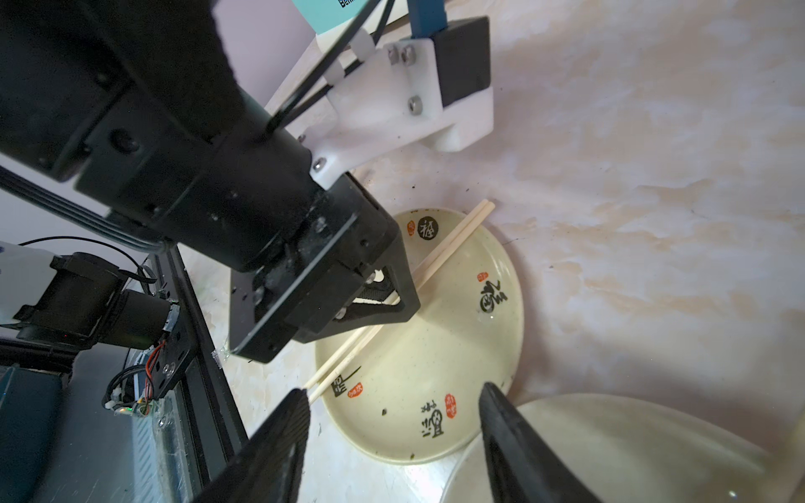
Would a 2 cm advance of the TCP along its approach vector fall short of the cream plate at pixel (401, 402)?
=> yes
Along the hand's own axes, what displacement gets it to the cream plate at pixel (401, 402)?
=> 0.4 cm to the right, then 7.3 cm down, then 5.2 cm forward
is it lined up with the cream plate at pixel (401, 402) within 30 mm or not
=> no
